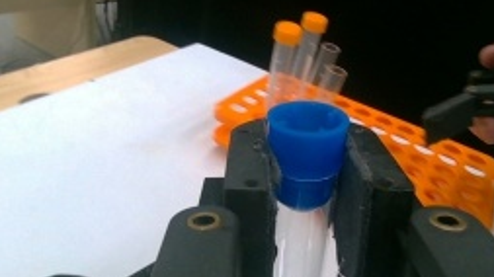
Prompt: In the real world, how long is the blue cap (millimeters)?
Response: around 27 millimeters

